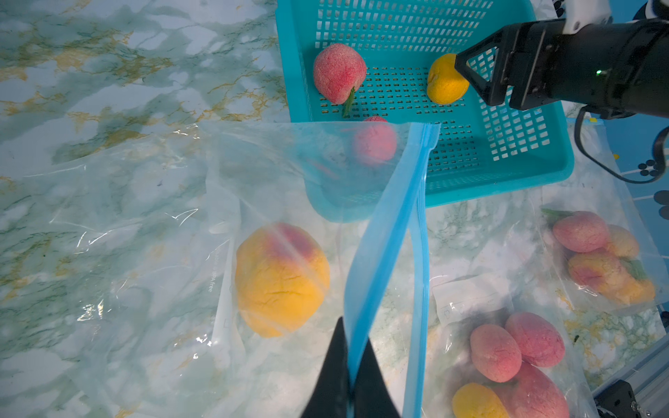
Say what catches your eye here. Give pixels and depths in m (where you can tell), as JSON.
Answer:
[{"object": "zip-top bag", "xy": [253, 188]}, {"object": "white label", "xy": [467, 300], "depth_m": 0.354}]

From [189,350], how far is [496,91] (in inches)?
16.15

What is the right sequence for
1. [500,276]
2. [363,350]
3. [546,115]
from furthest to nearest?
1. [500,276]
2. [546,115]
3. [363,350]

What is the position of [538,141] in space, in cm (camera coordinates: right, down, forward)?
(27.6, -7.4, 33.4)

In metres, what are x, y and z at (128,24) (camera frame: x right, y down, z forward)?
(-0.267, -0.198, 0.287)

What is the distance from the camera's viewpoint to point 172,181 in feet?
0.90

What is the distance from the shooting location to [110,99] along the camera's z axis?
0.886 feet

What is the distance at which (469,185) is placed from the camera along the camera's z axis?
10.31 inches

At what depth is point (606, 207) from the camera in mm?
471

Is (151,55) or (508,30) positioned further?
(151,55)

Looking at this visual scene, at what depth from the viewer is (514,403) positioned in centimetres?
29.4

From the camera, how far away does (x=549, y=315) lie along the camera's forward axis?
391 millimetres

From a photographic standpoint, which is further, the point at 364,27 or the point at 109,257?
the point at 364,27

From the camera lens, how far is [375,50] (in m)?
0.36

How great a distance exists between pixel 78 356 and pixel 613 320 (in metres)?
0.78

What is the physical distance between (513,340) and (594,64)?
12.02 inches

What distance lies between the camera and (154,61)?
28.8 centimetres

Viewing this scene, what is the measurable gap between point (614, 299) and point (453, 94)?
37.4 cm
